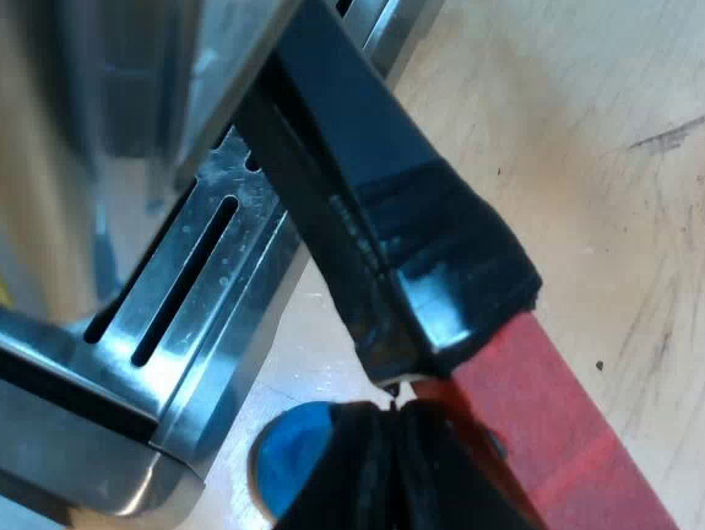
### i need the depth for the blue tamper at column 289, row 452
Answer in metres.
The depth is 0.272 metres.

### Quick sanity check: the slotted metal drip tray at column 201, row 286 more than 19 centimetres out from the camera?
Yes

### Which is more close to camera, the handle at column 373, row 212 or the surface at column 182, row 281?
the handle at column 373, row 212

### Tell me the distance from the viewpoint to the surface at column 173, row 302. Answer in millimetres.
It's 239 millimetres away.

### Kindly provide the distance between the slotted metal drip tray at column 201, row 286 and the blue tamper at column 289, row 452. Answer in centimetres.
Looks like 7.3 centimetres.

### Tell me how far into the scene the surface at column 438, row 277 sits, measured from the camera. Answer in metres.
The camera is 0.109 metres from the surface at column 438, row 277.

